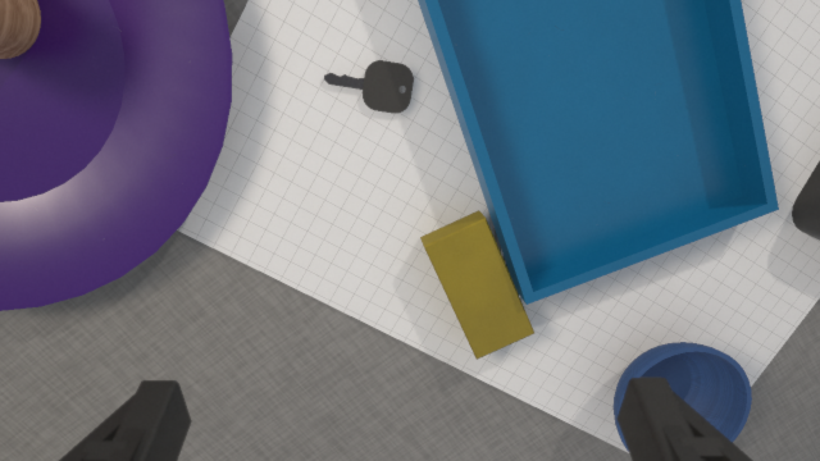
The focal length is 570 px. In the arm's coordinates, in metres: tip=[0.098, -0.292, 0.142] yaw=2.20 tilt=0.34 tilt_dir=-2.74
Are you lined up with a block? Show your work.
Block: at (478, 283)
Where the gripper would land: (371, 176)
Offset right in the image ≈ 0.058 m
Offset up in the image ≈ -0.058 m
Image right, in the arm's axes = (cos(yaw), sin(yaw)) = (cos(2.20), sin(2.20)) = (-0.589, 0.808)
Image up, in the arm's axes = (-sin(yaw), cos(yaw)) = (-0.808, -0.589)
Move = offset right × image right + offset up × image up = 0.058 × (-0.589, 0.808) + (-0.058) × (-0.808, -0.589) = (0.013, 0.081) m
New position = tip + move = (0.098, -0.292) + (0.013, 0.081) = (0.111, -0.211) m
Distance to move = √(0.013² + 0.081²) = 0.082 m
Lined up (within 0.02 m)? 0.082 ≥ 0.02, so no
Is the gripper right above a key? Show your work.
Key: at (381, 86)
Where the gripper would land: (371, 176)
Offset right in the image ≈ 0.006 m
Offset up in the image ≈ 0.049 m
Image right, in the arm's axes = (cos(yaw), sin(yaw)) = (cos(2.20), sin(2.20)) = (-0.589, 0.808)
Image up, in the arm's axes = (-sin(yaw), cos(yaw)) = (-0.808, -0.589)
Move = offset right × image right + offset up × image up = 0.006 × (-0.589, 0.808) + 0.049 × (-0.808, -0.589) = (-0.043, -0.024) m
New position = tip + move = (0.098, -0.292) + (-0.043, -0.024) = (0.055, -0.316) m
Distance to move = √((-0.043)² + (-0.024)²) = 0.049 m
Lined up (within 0.02 m)? 0.049 ≥ 0.02, so no
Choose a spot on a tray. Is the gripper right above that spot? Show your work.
Tray: at (604, 127)
Where the gripper would land: (371, 176)
Offset right in the image ≈ 0.129 m
Offset up in the image ≈ 0.026 m
Image right, in the arm's axes = (cos(yaw), sin(yaw)) = (cos(2.20), sin(2.20)) = (-0.589, 0.808)
Image up, in the arm's axes = (-sin(yaw), cos(yaw)) = (-0.808, -0.589)
Move = offset right × image right + offset up × image up = 0.129 × (-0.589, 0.808) + 0.026 × (-0.808, -0.589) = (-0.097, 0.089) m
New position = tip + move = (0.098, -0.292) + (-0.097, 0.089) = (0.001, -0.203) m
Distance to move = √((-0.097)² + 0.089²) = 0.132 m
Lined up (within 0.02 m)? 0.132 ≥ 0.02, so no
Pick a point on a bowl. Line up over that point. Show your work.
Bowl: at (696, 383)
Where the gripper would land: (371, 176)
Offset right in the image ≈ 0.204 m
Offset up in the image ≈ -0.136 m
Image right, in the arm's axes = (cos(yaw), sin(yaw)) = (cos(2.20), sin(2.20)) = (-0.589, 0.808)
Image up, in the arm's axes = (-sin(yaw), cos(yaw)) = (-0.808, -0.589)
Move = offset right × image right + offset up × image up = 0.204 × (-0.589, 0.808) + (-0.136) × (-0.808, -0.589) = (-0.010, 0.245) m
New position = tip + move = (0.098, -0.292) + (-0.010, 0.245) = (0.088, -0.047) m
Distance to move = √((-0.010)² + 0.245²) = 0.245 m
Lined up to begin with (within 0.02 m)? 0.245 ≥ 0.02, so no
